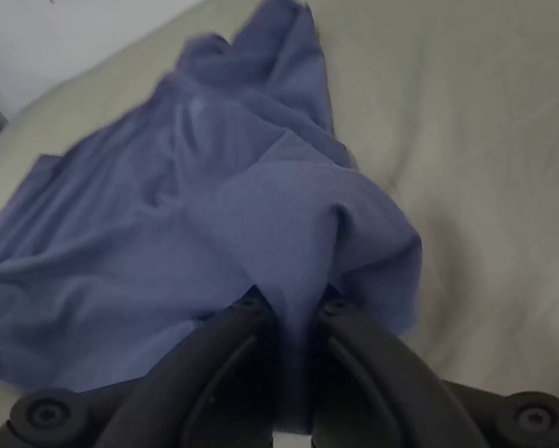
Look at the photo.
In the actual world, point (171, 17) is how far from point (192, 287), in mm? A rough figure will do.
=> Around 945 mm.
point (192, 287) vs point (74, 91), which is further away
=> Point (74, 91).
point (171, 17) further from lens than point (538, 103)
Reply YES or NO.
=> YES.
